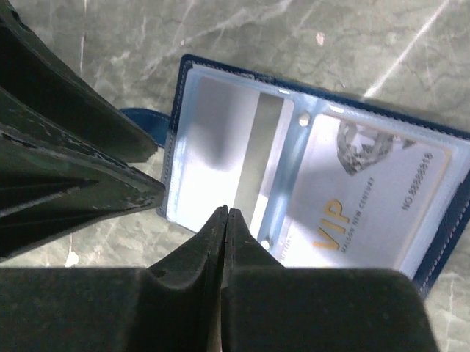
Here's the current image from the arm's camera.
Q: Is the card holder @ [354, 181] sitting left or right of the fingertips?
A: Right
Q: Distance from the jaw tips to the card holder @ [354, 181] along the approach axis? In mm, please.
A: 10 millimeters
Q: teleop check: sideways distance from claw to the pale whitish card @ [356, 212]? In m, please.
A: Right by 0.060 meters
